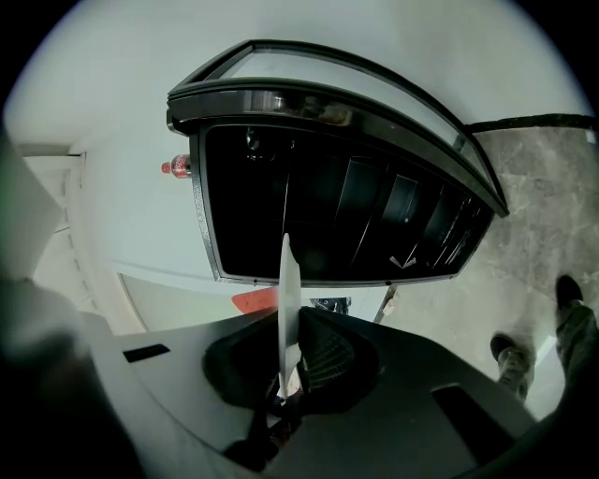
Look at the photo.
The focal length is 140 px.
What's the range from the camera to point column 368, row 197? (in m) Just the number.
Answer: 0.552
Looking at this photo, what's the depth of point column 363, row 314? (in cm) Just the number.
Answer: 94.7
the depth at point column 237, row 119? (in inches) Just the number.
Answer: 6.4
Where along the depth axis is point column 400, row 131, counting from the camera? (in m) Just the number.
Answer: 0.146
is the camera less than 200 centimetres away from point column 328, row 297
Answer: Yes
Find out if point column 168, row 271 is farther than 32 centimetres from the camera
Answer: Yes
